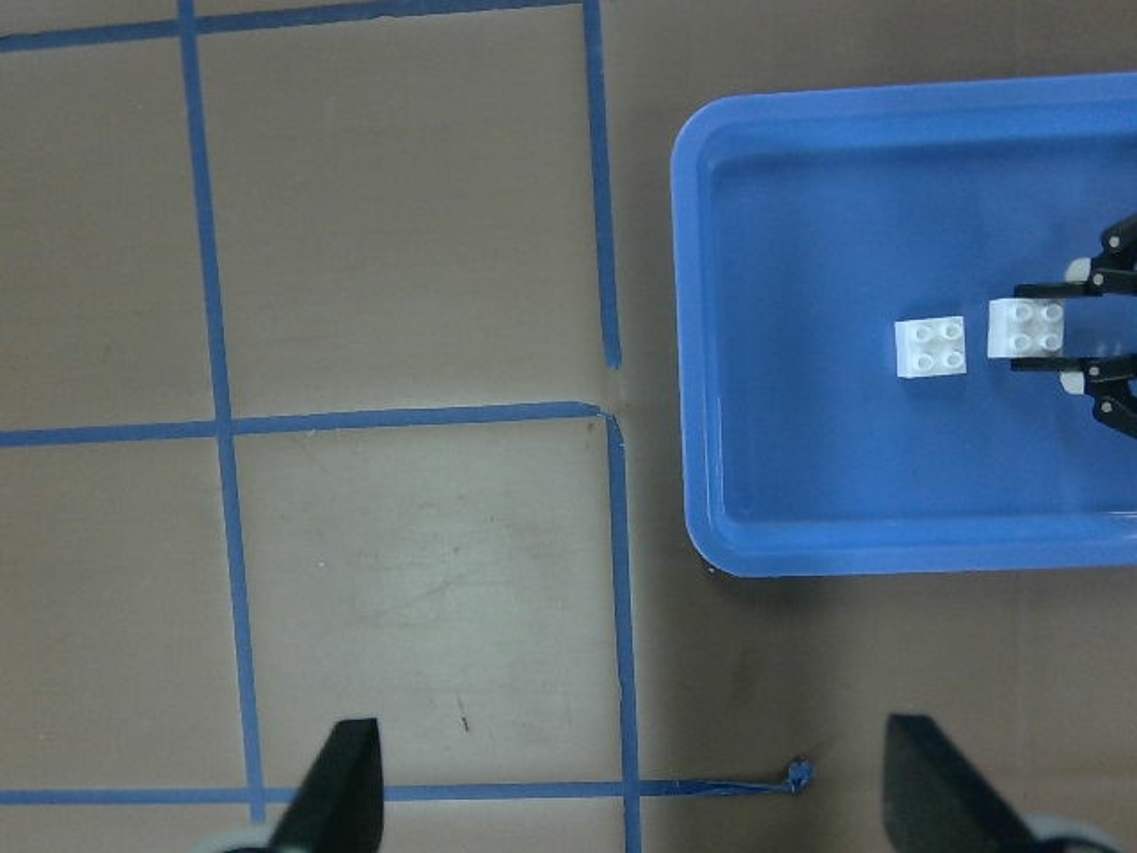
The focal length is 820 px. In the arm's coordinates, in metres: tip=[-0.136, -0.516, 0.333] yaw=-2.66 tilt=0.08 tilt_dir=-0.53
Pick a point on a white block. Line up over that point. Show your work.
White block: at (930, 345)
Where the gripper would land: (623, 499)
Offset right in the picture ≈ 0.173 m
Offset up in the picture ≈ 0.087 m
Picture right, in the arm's axes = (cos(yaw), sin(yaw)) = (cos(-2.66), sin(-2.66)) = (-0.886, -0.463)
Picture up, in the arm's axes = (-sin(yaw), cos(yaw)) = (0.463, -0.886)
Move = offset right * picture right + offset up * picture up = 0.173 * (-0.886, -0.463) + 0.087 * (0.463, -0.886) = (-0.113, -0.157) m
New position = tip + move = (-0.136, -0.516) + (-0.113, -0.157) = (-0.249, -0.673) m
Distance to move = sqrt((-0.113)^2 + (-0.157)^2) = 0.193 m
Already lined up (within 0.02 m)? 0.193 >= 0.02, so no
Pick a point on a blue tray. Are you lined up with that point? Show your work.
Blue tray: at (839, 214)
Where the gripper would land: (623, 499)
Offset right in the picture ≈ 0.130 m
Offset up in the picture ≈ 0.166 m
Picture right, in the arm's axes = (cos(yaw), sin(yaw)) = (cos(-2.66), sin(-2.66)) = (-0.886, -0.463)
Picture up, in the arm's axes = (-sin(yaw), cos(yaw)) = (0.463, -0.886)
Move = offset right * picture right + offset up * picture up = 0.130 * (-0.886, -0.463) + 0.166 * (0.463, -0.886) = (-0.038, -0.207) m
New position = tip + move = (-0.136, -0.516) + (-0.038, -0.207) = (-0.174, -0.723) m
Distance to move = sqrt((-0.038)^2 + (-0.207)^2) = 0.210 m
Lined up (within 0.02 m)? 0.210 >= 0.02, so no
